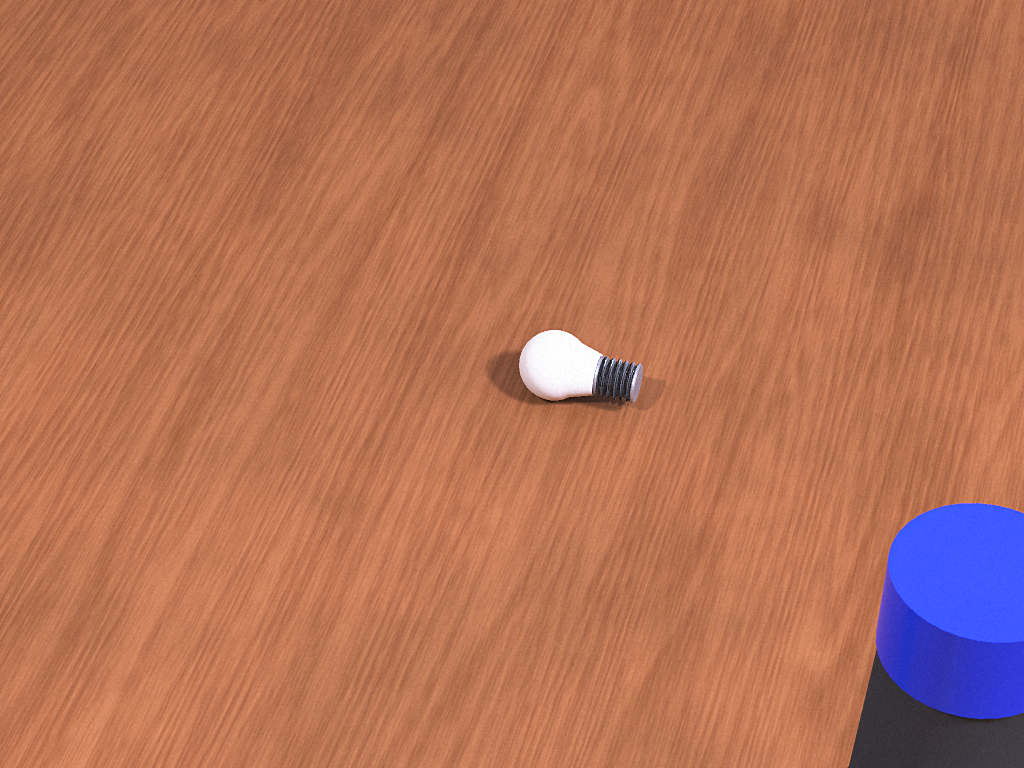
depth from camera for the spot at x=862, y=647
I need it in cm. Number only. 72.7
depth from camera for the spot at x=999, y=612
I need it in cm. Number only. 41.7
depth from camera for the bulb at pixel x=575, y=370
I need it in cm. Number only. 78.4
